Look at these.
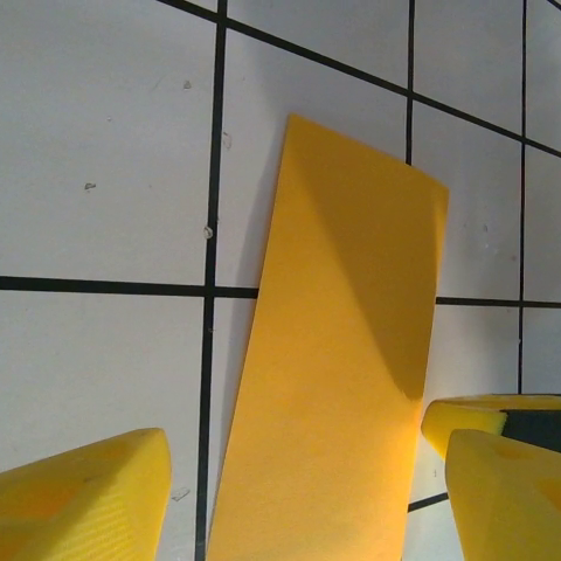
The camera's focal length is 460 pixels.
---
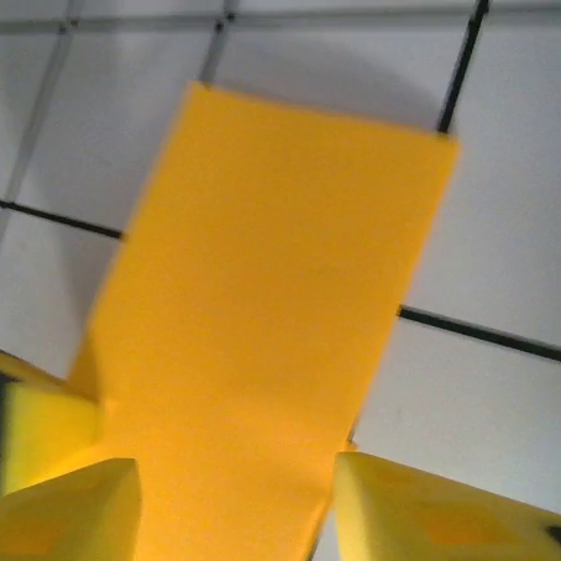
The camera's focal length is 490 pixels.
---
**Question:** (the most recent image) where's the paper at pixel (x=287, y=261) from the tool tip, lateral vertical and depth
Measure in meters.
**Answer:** Roughly 0.020 m to the right, 0.009 m up and 0.092 m forward.

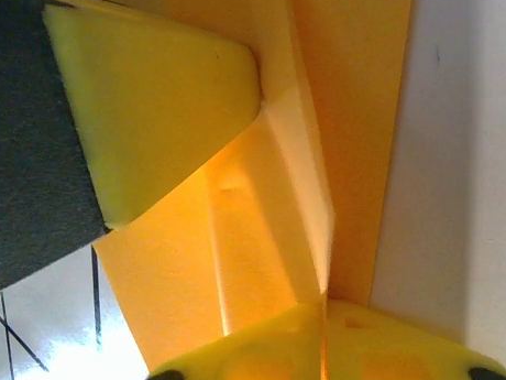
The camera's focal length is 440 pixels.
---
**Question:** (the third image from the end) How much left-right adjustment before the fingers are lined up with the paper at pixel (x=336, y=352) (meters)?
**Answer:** About 0.014 m to the right, I think.

